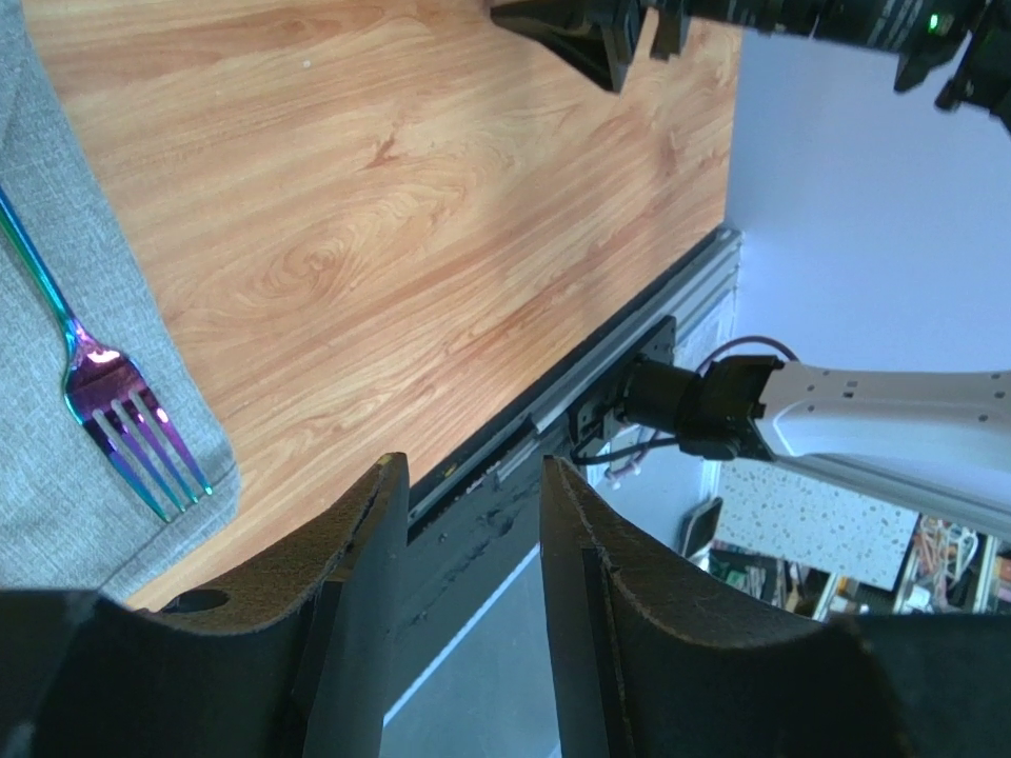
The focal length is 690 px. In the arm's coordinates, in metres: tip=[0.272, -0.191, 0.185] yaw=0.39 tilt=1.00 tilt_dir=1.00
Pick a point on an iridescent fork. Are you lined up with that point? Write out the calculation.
Iridescent fork: pixel (102, 395)
Spot straight below the gripper: (122, 334)
Gap right in the picture ≈ -0.010 m
Gap up in the picture ≈ -0.020 m
Picture right, in the arm's axes = (cos(yaw), sin(yaw)) = (cos(0.39), sin(0.39)) = (0.925, 0.380)
Picture up, in the arm's axes = (-sin(yaw), cos(yaw)) = (-0.380, 0.925)
Move = gap right × picture right + gap up × picture up = -0.010 × (0.925, 0.380) + (-0.020) × (-0.380, 0.925) = (-0.002, -0.022) m
Goal = tip + move = (0.272, -0.191) + (-0.002, -0.022) = (0.270, -0.213) m
Distance to move = √((-0.002)² + (-0.022)²) = 0.022 m
Lined up (within 0.02 m)? 0.022 ≥ 0.02, so no
